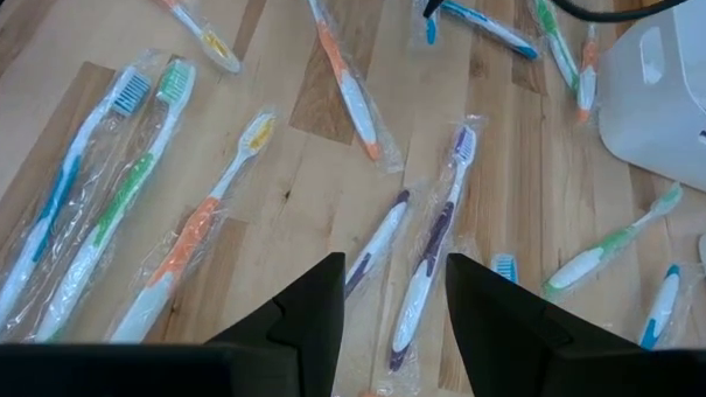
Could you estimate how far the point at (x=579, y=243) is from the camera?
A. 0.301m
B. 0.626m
A.
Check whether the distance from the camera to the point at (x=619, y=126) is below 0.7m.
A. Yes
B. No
A.
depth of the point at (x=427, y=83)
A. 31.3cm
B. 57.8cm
A.
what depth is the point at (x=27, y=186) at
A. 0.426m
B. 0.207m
B.
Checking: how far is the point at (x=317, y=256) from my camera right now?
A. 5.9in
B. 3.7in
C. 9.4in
C.
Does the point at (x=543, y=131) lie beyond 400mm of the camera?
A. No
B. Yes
A.
